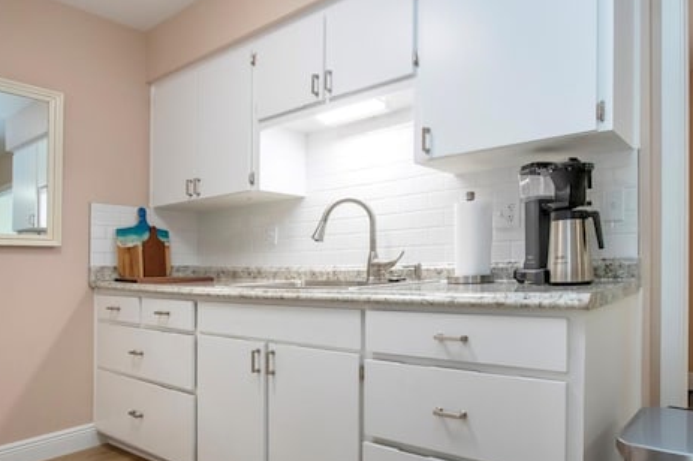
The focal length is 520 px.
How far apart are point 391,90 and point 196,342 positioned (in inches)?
53.2

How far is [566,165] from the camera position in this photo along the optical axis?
178 cm

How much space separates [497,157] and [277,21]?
4.21 ft

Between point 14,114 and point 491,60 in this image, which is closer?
point 491,60

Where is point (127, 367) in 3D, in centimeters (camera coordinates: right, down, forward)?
(-112, 70, 267)

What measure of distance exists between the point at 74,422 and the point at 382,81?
242 cm

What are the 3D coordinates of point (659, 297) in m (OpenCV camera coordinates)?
(1.10, 0.24, 1.83)

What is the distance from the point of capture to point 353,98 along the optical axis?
226cm

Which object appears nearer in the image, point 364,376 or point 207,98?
point 364,376

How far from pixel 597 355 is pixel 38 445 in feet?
8.87

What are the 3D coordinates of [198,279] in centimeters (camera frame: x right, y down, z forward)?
(-87, 29, 307)

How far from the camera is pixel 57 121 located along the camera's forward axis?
112 inches

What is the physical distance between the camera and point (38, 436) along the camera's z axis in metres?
2.68

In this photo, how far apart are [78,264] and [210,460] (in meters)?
1.42

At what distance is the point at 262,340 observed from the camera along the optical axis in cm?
199

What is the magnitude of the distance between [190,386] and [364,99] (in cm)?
146

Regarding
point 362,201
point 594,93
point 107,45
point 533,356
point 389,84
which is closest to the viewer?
point 533,356

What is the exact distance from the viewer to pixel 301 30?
247cm

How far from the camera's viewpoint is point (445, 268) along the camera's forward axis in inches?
90.4

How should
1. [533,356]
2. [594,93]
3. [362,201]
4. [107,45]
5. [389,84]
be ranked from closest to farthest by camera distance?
[533,356]
[594,93]
[389,84]
[362,201]
[107,45]

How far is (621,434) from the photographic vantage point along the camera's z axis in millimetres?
1361

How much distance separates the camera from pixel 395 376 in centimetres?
161

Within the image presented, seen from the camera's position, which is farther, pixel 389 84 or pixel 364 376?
pixel 389 84
